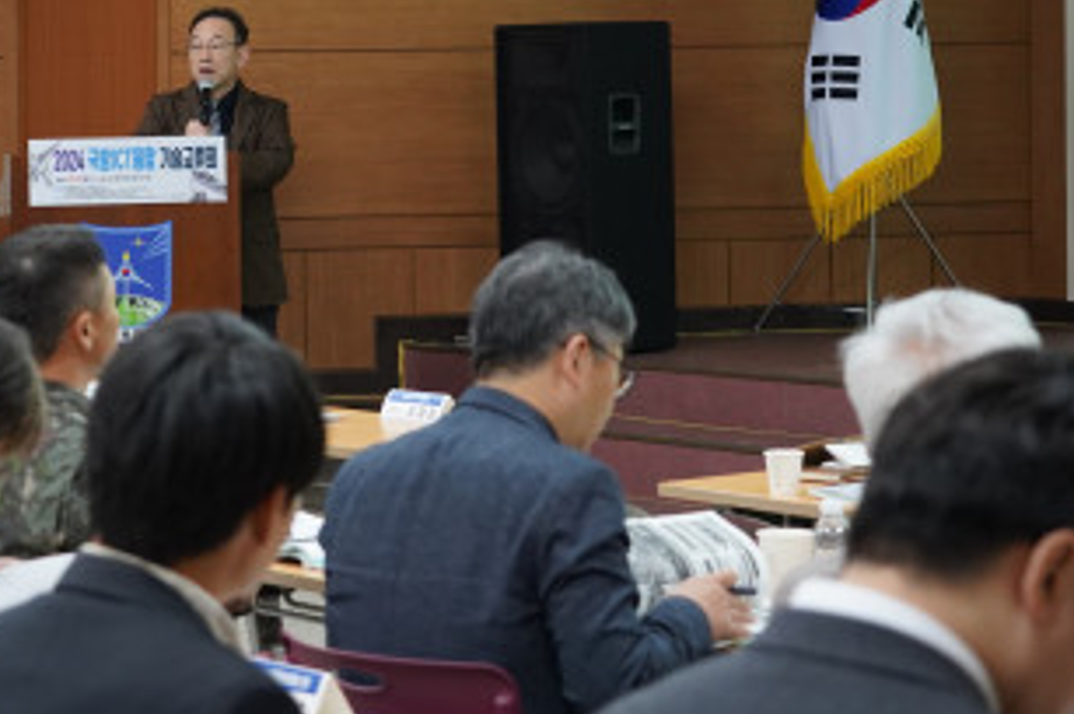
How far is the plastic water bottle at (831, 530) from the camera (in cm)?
443.8
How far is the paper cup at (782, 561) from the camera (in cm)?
421.7
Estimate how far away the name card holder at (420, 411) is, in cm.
640.2
